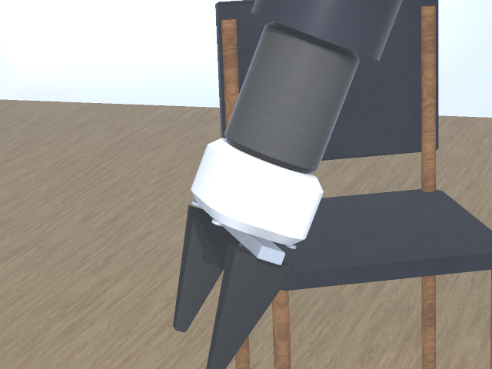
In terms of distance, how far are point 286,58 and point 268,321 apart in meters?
2.751

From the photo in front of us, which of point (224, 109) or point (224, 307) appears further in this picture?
point (224, 109)

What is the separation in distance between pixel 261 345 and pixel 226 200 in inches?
102.61

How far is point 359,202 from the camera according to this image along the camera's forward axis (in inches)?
104.31

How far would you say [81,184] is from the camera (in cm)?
460.1

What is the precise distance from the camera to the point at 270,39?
618mm

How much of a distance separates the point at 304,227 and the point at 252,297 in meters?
0.040

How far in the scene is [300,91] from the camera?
0.612m

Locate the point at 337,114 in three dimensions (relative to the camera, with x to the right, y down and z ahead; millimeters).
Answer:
(41, -32, 627)

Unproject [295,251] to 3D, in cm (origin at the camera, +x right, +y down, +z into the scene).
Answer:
(8.4, 11.5, 237.9)

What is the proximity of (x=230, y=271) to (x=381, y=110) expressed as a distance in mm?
2071

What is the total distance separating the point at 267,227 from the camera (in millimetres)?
614

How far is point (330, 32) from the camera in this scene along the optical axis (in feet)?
1.971

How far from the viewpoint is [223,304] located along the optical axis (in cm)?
60.9

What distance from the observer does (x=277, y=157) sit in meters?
0.615

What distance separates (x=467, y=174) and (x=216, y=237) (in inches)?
155.20

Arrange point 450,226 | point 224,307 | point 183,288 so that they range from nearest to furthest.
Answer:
point 224,307 < point 183,288 < point 450,226

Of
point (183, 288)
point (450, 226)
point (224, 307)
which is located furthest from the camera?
point (450, 226)

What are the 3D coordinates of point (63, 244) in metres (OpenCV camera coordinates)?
(-0.519, 0.172, 3.976)

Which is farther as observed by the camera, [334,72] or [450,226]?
[450,226]

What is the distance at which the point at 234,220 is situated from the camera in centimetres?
61.1

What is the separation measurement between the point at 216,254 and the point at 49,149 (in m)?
4.464
